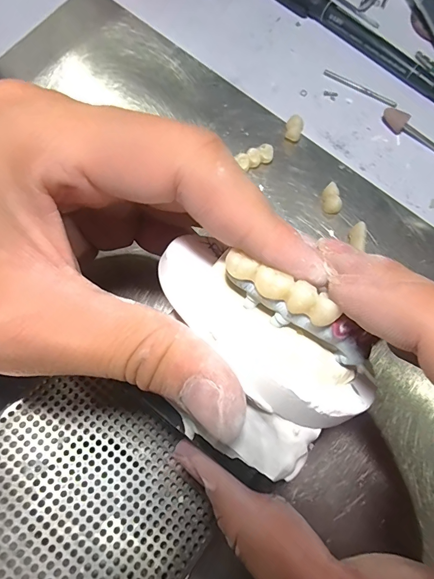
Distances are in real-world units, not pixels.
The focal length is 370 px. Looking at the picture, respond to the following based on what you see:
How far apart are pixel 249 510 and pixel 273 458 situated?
0.02 m

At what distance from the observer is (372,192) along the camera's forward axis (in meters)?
0.19

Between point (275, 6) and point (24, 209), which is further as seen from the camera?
point (275, 6)

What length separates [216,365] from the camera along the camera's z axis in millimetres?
90

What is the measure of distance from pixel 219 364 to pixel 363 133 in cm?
17.1

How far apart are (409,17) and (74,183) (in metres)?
0.24

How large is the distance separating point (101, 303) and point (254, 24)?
0.21m

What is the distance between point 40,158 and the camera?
0.289 feet

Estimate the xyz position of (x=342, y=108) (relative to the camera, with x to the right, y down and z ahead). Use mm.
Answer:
(70, -101, 207)

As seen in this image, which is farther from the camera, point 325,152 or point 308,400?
point 325,152

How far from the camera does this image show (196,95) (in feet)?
0.68

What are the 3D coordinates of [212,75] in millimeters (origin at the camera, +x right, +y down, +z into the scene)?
(-2, -121, 213)

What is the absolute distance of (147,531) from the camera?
14.6 centimetres

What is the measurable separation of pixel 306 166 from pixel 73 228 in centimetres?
12.5

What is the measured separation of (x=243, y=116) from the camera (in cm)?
20.6

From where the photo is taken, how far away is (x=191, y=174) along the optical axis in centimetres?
8.8

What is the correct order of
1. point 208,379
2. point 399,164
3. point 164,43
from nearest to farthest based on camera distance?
point 208,379, point 399,164, point 164,43

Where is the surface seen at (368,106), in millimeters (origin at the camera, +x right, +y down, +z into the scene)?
(84, -101, 206)

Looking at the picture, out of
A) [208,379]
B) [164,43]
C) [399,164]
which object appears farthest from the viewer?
[164,43]

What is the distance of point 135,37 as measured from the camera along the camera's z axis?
0.22m

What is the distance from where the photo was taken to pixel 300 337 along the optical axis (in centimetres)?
10.5

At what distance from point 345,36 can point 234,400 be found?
0.22m
